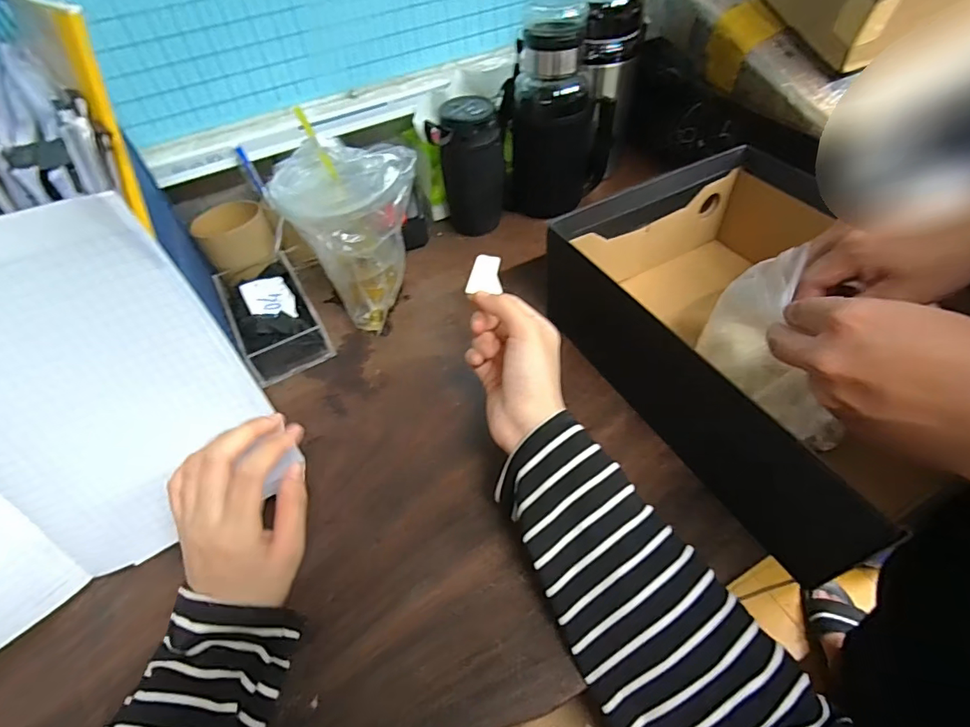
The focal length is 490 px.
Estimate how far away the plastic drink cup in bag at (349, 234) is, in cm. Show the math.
Edge pixels: (414, 150), (353, 323)
True size: about 18.6 cm
Size in the image = sqrt((414 - 353)^2 + (323 - 150)^2) = 183 px
Depth = focal length * true size / size in the image = 490 * 18.6 / 183 = 49.8 cm
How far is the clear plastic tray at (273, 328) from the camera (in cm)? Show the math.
Edge pixels: (215, 274), (268, 386)
True size: about 13.2 cm
Size in the image = sqrt((268 - 215)^2 + (386 - 274)^2) = 124 px
Depth = focal length * true size / size in the image = 490 * 13.2 / 124 = 52.2 cm
